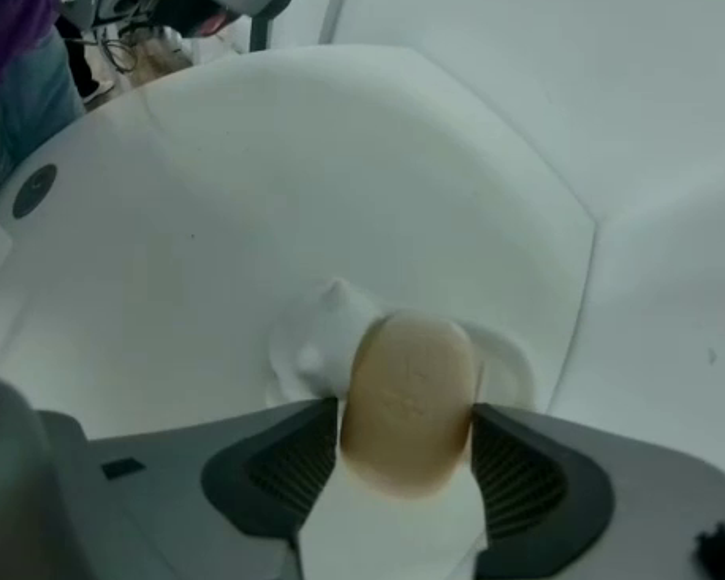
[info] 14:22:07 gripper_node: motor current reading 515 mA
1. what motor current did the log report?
515 mA
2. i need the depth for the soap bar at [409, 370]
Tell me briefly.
9.7 centimetres from the camera.
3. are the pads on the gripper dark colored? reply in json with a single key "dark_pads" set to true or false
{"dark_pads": true}
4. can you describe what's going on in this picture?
a gripper with two dark ribbed pads is holding a rounded, tan bar that looks like soap. behind it is a smooth white basin-like surface with a white lump on it. part of someone in a purple top and blue jeans shows in the top left corner.
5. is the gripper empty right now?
no, it's holding something.
